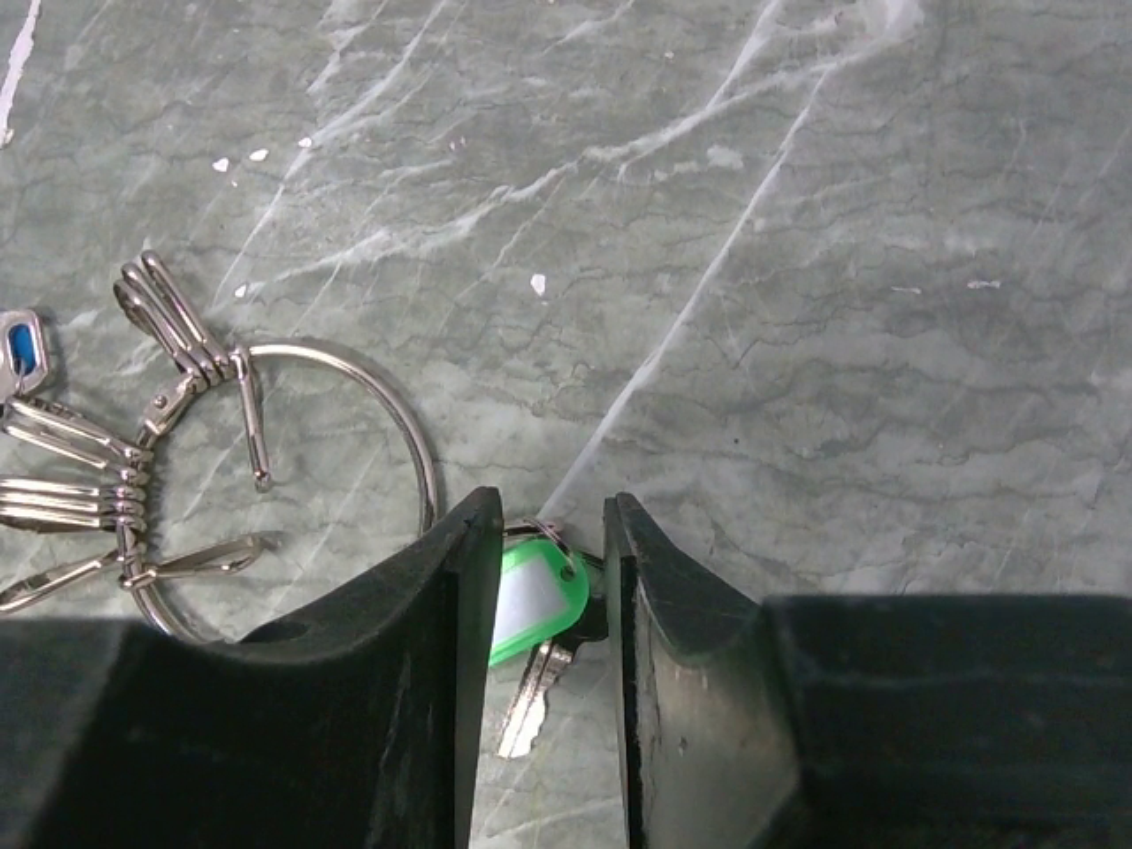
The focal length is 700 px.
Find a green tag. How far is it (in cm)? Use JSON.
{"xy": [543, 582], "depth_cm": 15.7}
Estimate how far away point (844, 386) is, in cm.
16.1
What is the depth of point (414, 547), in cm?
10.8
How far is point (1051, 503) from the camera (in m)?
0.153
